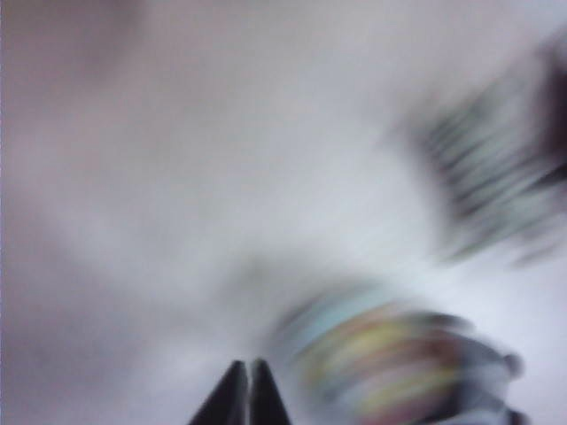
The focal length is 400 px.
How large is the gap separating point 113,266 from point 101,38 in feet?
0.212

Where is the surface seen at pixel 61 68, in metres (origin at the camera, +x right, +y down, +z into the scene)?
(-0.063, -0.040, 0.111)

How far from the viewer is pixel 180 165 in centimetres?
11.9

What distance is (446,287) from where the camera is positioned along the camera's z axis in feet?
0.447

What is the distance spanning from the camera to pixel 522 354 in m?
0.144

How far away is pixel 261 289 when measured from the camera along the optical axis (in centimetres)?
12.5

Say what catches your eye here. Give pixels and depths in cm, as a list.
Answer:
- light-blue-headed doll (399,367): 12.1 cm

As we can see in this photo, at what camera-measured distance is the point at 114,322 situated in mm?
118

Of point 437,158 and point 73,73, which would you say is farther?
point 437,158

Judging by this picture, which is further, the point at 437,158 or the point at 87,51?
the point at 437,158

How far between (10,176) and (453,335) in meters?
0.142

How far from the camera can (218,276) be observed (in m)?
0.123

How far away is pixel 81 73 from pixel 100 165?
0.026 m

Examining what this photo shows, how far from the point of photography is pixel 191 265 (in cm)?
12.1

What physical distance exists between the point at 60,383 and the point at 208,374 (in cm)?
4.2

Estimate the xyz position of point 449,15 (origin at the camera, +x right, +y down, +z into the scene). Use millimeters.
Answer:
(51, -64, 130)

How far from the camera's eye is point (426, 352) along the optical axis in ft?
0.402
